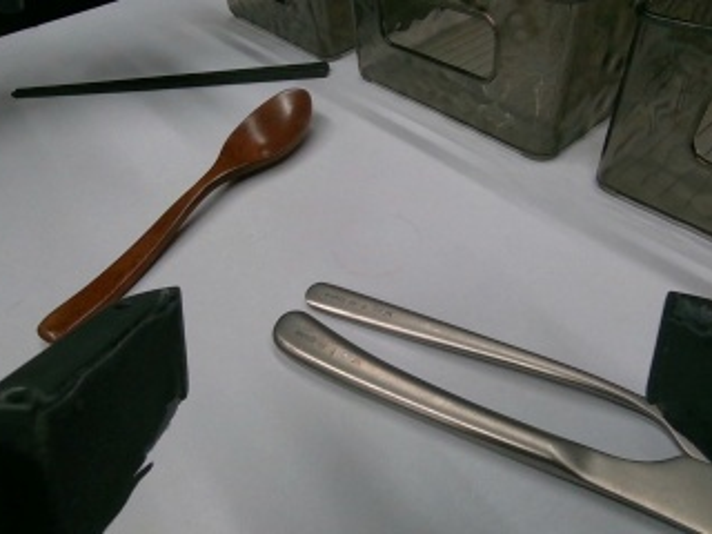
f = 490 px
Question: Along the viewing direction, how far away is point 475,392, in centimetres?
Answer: 15.9 centimetres

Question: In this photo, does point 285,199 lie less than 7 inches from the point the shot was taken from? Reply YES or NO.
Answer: NO

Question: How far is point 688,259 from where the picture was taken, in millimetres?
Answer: 181 millimetres

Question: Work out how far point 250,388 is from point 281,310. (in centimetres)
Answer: 3.5 centimetres

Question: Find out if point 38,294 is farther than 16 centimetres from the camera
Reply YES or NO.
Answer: YES

